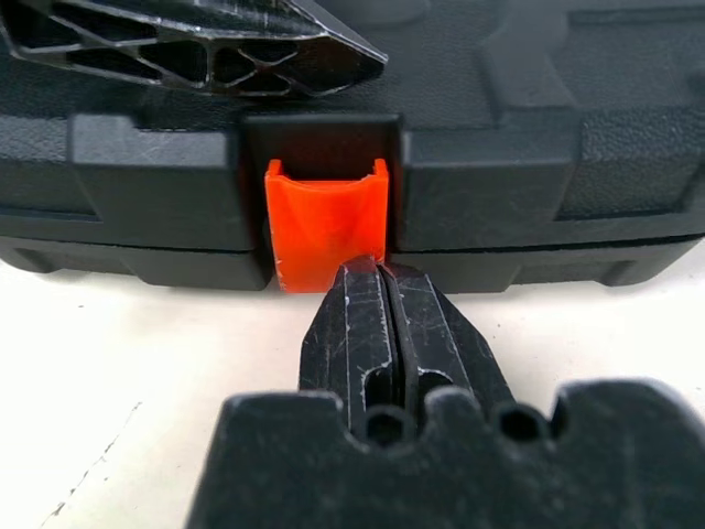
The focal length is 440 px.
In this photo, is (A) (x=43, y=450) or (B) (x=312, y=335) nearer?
(B) (x=312, y=335)

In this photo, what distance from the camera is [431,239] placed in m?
0.11

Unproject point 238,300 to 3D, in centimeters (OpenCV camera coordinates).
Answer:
(-3.3, 1.2, 13.3)

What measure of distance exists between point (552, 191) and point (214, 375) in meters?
0.10

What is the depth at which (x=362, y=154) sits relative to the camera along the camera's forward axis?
0.10 metres

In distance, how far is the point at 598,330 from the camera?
0.414 feet

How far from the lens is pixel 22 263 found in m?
0.13

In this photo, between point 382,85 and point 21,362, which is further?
point 21,362

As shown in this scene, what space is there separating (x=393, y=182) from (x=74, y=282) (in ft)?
0.36

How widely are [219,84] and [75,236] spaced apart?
5.9 cm

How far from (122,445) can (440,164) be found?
10.3 cm

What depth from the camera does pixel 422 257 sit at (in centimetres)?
11.2

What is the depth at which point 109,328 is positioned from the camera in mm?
128

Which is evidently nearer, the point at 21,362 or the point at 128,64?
the point at 128,64

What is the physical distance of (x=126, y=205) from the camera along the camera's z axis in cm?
10.0

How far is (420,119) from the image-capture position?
94 millimetres

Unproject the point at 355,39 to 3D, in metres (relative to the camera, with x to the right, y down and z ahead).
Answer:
(0.002, -0.048, 0.094)
